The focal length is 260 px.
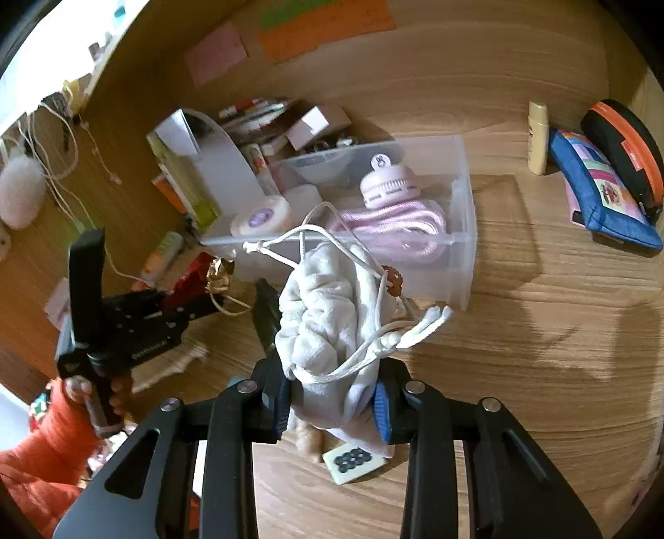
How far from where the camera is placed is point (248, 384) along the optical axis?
0.260 feet

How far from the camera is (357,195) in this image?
0.333 meters

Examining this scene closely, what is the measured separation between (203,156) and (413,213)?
34.2 centimetres

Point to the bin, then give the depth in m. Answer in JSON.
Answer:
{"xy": [461, 241], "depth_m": 0.132}

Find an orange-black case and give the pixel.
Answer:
[623, 145]

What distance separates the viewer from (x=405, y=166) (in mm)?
239

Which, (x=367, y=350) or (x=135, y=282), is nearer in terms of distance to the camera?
(x=367, y=350)

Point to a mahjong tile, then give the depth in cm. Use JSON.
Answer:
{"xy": [355, 458], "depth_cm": 12.6}

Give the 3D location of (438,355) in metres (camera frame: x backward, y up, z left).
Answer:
(-0.168, -0.058, -0.080)

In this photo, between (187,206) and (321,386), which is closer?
(321,386)

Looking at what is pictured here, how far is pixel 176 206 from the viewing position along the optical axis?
1.489 ft

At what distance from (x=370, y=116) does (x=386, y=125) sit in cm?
2.9

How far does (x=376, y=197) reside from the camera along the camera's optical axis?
0.242 metres

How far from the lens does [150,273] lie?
1.264 feet

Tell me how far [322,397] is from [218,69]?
52.6 cm

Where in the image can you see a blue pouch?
(602, 195)

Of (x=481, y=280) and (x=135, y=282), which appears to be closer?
(x=481, y=280)

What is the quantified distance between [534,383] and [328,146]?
364 millimetres

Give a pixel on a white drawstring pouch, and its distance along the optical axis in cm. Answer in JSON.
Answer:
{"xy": [328, 324], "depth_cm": 9.7}

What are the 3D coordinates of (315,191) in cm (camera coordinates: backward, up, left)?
(-31.8, 10.8, 1.7)

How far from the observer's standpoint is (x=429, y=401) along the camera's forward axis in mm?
69

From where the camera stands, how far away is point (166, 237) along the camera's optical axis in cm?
42.5
